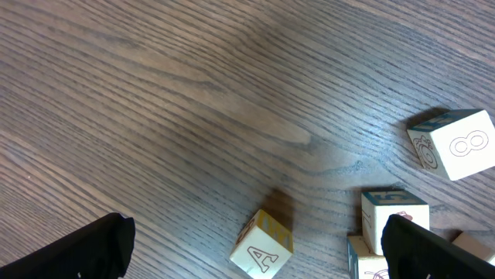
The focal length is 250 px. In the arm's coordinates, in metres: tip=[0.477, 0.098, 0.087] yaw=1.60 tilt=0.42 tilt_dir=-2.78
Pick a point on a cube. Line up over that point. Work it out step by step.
Cube: at (452, 139)
Where the gripper would land: (265, 178)
Offset right in the image ≈ 0.106 m
Offset up in the image ≈ 0.033 m
Image right, in the arm's axes = (cos(yaw), sin(yaw)) = (cos(1.60), sin(1.60)) = (-0.029, 1.000)
Image up, in the arm's axes = (-sin(yaw), cos(yaw)) = (-1.000, -0.029)
Move = offset right × image right + offset up × image up = 0.106 × (-0.029, 1.000) + 0.033 × (-1.000, -0.029) = (-0.036, 0.105) m
Goal = tip + move = (0.477, 0.098) + (-0.036, 0.105) = (0.441, 0.203) m
Distance to move = √((-0.036)² + 0.105²) = 0.111 m
Lined up already (within 0.02 m)? 0.111 ≥ 0.02, so no
